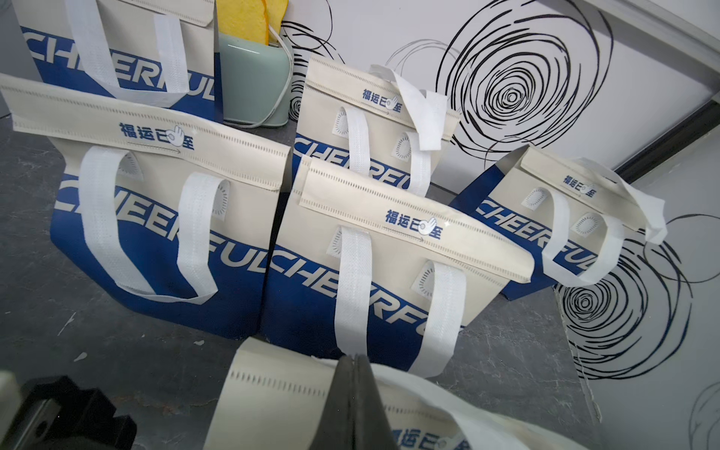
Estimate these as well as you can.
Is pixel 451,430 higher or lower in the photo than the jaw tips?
lower

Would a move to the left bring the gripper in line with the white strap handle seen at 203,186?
yes

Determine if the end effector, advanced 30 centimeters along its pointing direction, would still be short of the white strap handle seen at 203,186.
no

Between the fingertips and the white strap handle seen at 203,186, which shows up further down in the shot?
the fingertips

